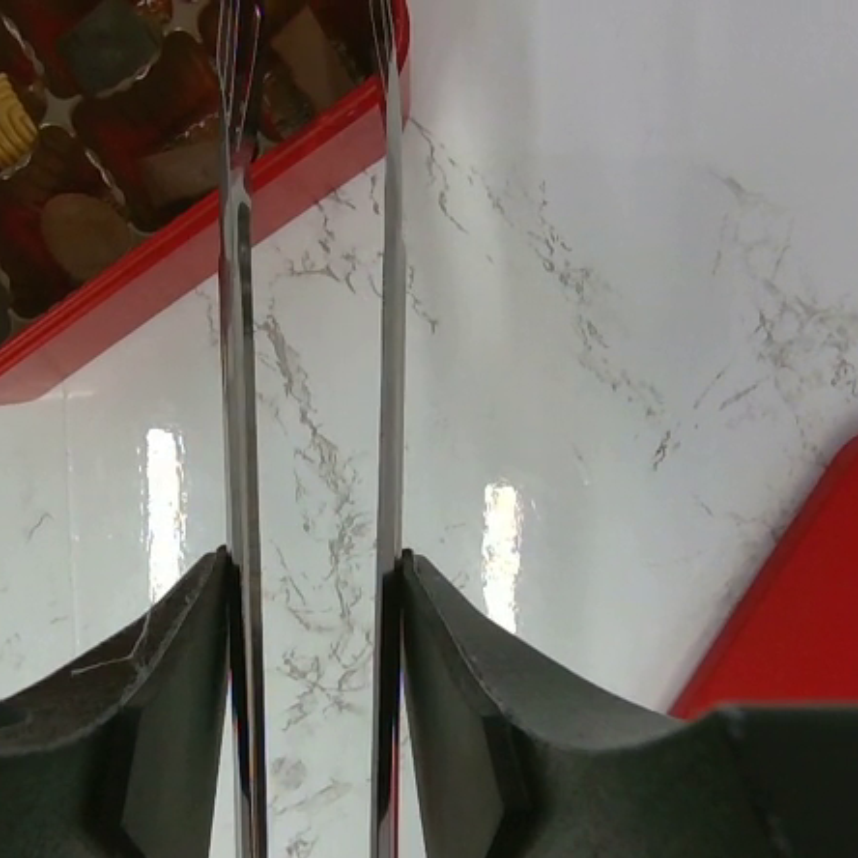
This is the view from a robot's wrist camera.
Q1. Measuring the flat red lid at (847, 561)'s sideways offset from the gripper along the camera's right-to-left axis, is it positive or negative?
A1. negative

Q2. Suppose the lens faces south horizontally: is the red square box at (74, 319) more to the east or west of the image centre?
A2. east

